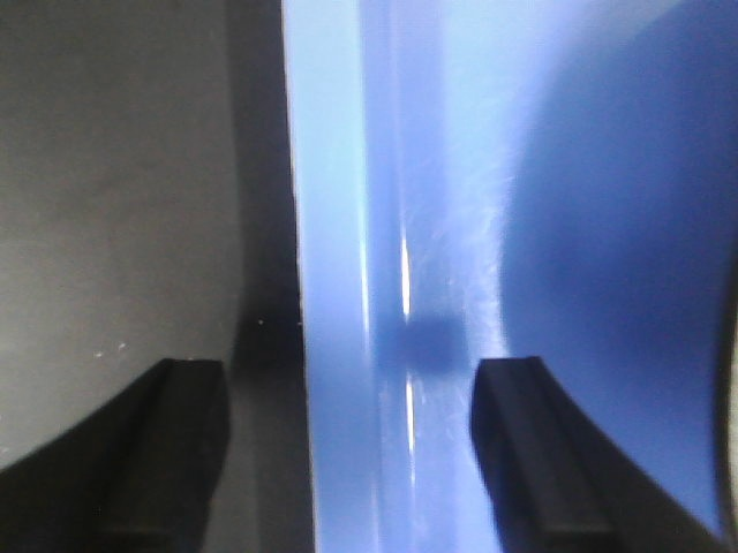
Question: depth of pixel (650, 78)
(A) 151 millimeters
(B) 586 millimeters
(C) 297 millimeters
Answer: A

Question: Depth to pixel (674, 313), please.
(A) 89 millimeters
(B) 152 millimeters
Answer: B

Question: Between pixel (386, 122) and pixel (713, 125), what's the distance?
(A) 85 millimeters
(B) 27 millimeters
(C) 48 millimeters
(D) 152 millimeters
Answer: A

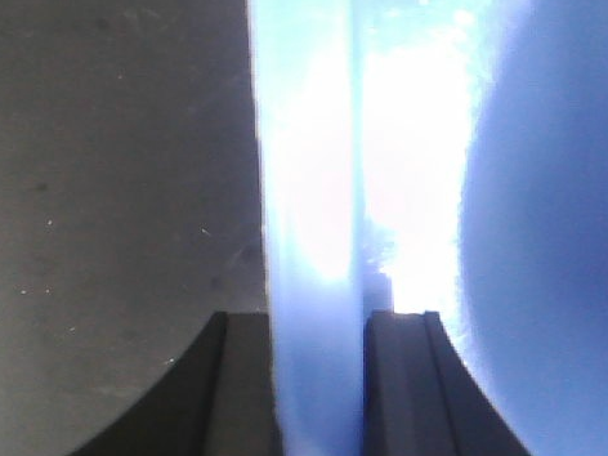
Question: depth of pixel (375, 47)
(A) 306 millimeters
(B) 155 millimeters
Answer: B

Question: Depth to pixel (132, 224), please.
(A) 262 millimeters
(B) 481 millimeters
Answer: A

Question: Between pixel (48, 336) and pixel (75, 147), what's the distance?
(A) 81 millimeters
(B) 47 millimeters
Answer: A

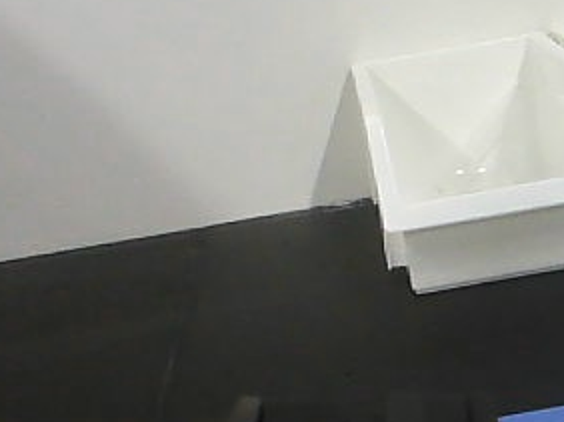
Question: depth of pixel (471, 139)
(A) 512 millimeters
(B) 328 millimeters
(C) 799 millimeters
(D) 210 millimeters
Answer: C

Question: Depth to pixel (225, 95), please.
(A) 1133 millimeters
(B) 552 millimeters
(C) 1622 millimeters
(D) 791 millimeters
Answer: D

Question: Between pixel (309, 297) and pixel (405, 365), what's the distance?
(A) 124 millimeters
(B) 199 millimeters
(C) 321 millimeters
(D) 516 millimeters
Answer: A

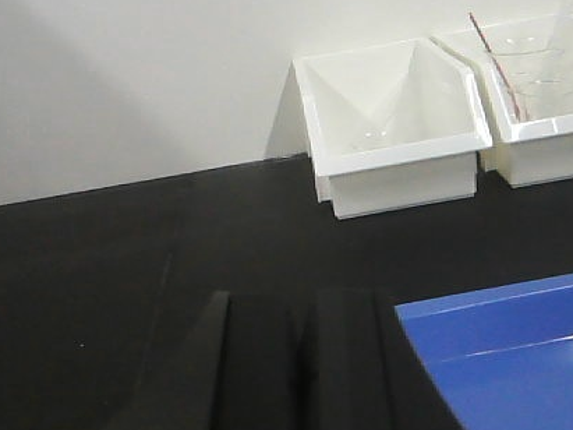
Question: depth of pixel (55, 25)
(A) 1607 millimeters
(B) 739 millimeters
Answer: B

Question: Depth to pixel (319, 180), please.
(A) 2517 millimeters
(B) 1272 millimeters
(C) 643 millimeters
Answer: C

Question: Between pixel (55, 25) and pixel (331, 395), what's the distance?
(A) 738 millimeters
(B) 1519 millimeters
Answer: A

